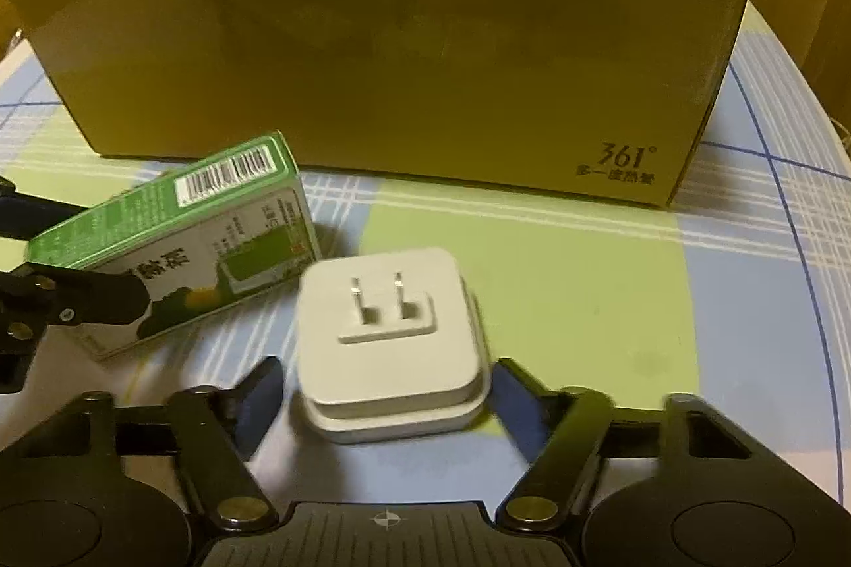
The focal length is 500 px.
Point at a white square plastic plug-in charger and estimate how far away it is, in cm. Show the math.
Pixel: (393, 350)
Opposite edges: (298, 355), (482, 334)
Size in the image = sqrt((482 - 298)**2 + (355 - 334)**2) = 185 px
Physical size ~ 5.8 cm
Distance = focal length * physical size / size in the image = 500 * 5.8 / 185 = 15.7 cm
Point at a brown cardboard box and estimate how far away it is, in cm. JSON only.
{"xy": [459, 8], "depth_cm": 15.5}
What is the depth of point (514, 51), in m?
0.163
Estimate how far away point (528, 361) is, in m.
0.175
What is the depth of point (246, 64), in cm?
19.4
